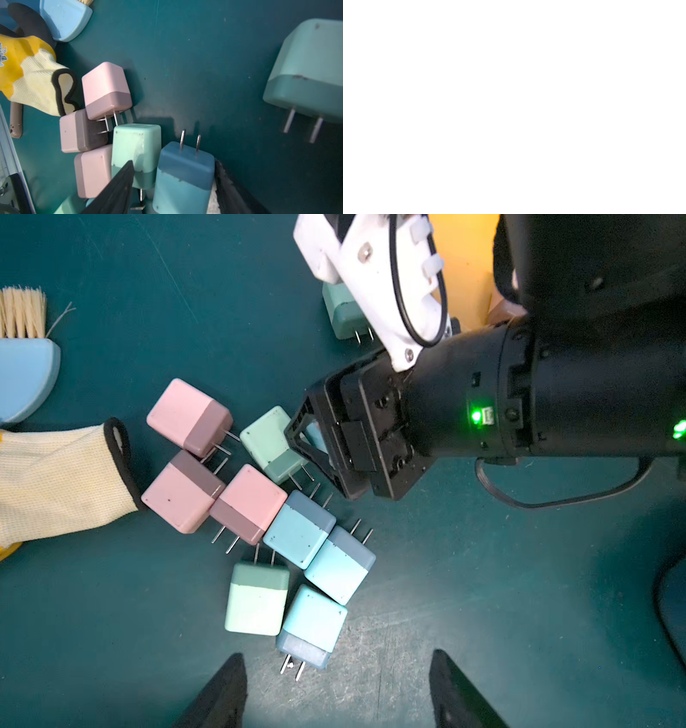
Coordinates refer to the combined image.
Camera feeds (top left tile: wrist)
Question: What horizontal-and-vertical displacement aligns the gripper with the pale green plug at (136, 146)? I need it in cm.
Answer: Lining up the fingers on the pale green plug at (136, 146) means moving them 3.4 cm to the left and 1.2 cm up.

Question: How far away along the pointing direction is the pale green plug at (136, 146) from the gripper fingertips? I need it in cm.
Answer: Looking down the gripper's axis, the fingertips are behind the pale green plug at (136, 146) by 1.3 cm.

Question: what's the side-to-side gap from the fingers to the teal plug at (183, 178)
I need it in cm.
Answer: The side offset from the fingertips to the teal plug at (183, 178) works out to 0.4 cm to the right.

